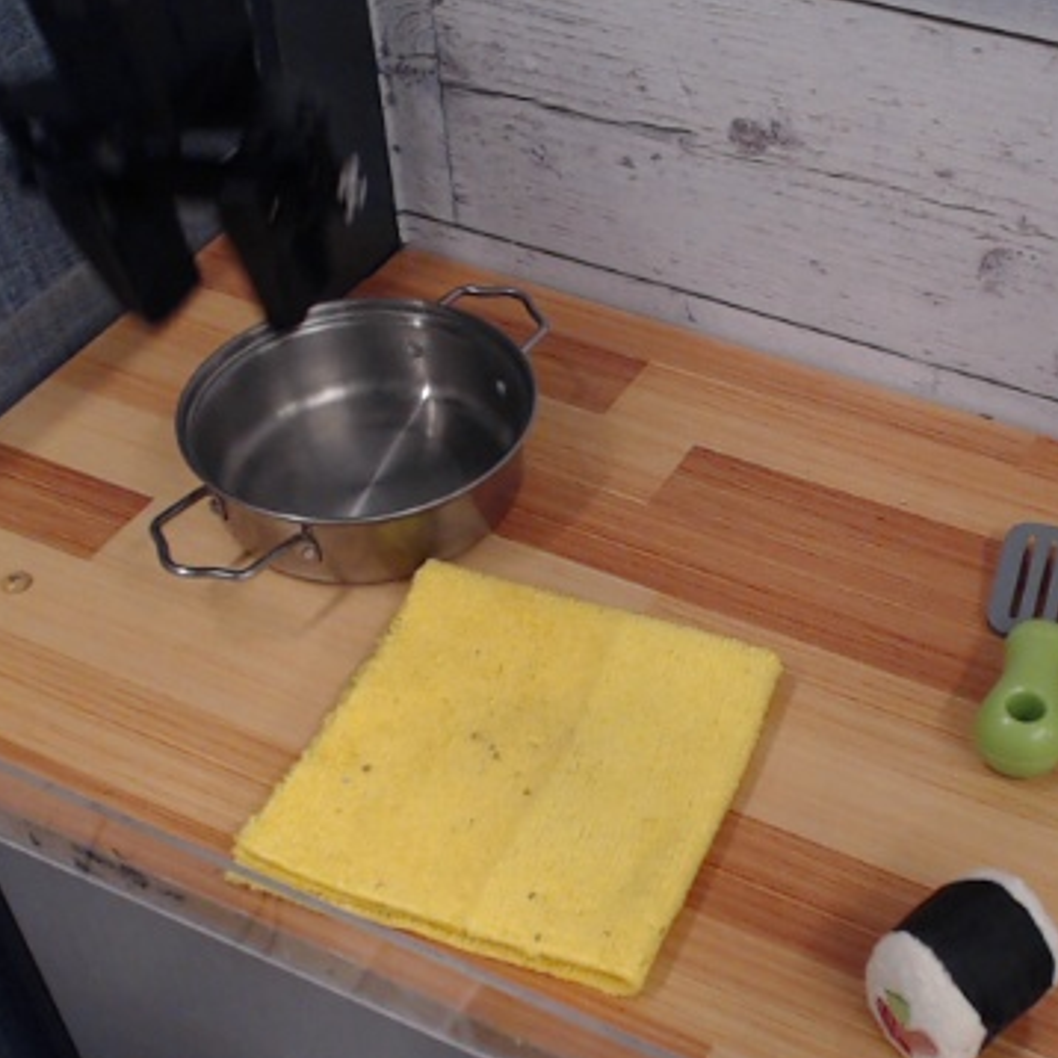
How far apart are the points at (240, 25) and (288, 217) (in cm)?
5.1
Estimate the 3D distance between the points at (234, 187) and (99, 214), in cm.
4.8
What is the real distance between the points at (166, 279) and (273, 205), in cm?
6.6
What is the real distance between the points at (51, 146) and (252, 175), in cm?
6.1
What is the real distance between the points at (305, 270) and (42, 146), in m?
0.076
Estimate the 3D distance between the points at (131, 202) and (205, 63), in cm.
4.7
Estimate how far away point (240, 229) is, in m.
0.455
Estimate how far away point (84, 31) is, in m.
0.426
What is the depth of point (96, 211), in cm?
47.0
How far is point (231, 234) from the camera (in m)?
0.458
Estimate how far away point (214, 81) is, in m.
0.454
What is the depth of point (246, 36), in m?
0.464
